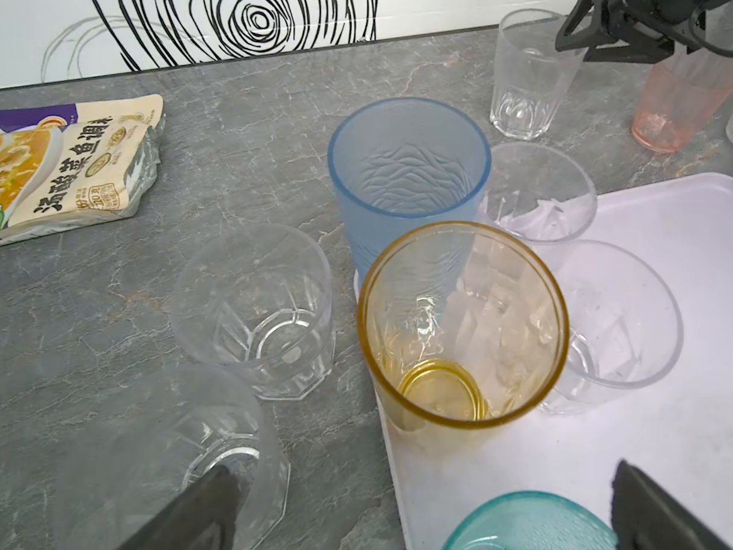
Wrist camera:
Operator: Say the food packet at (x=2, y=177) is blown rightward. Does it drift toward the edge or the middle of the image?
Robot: The middle.
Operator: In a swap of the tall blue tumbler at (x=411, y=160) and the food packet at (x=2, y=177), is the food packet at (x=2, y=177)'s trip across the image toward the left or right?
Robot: Right.
